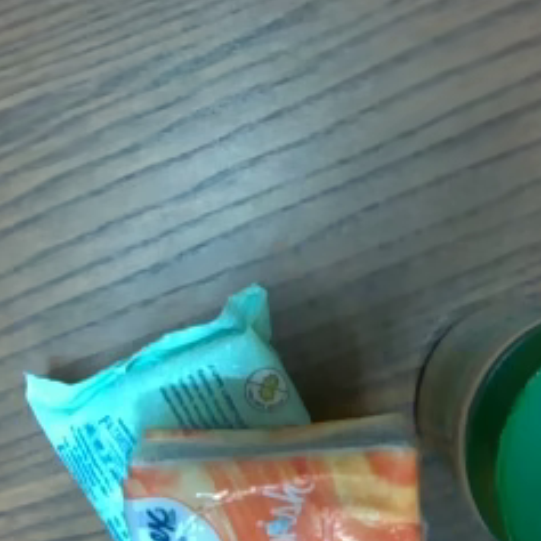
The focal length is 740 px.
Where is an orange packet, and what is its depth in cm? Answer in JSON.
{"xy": [270, 512], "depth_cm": 18.7}
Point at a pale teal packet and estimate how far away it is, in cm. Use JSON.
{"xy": [204, 380], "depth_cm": 20.8}
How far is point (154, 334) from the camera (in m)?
0.241
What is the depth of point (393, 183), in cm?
23.5
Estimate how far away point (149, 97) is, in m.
0.239
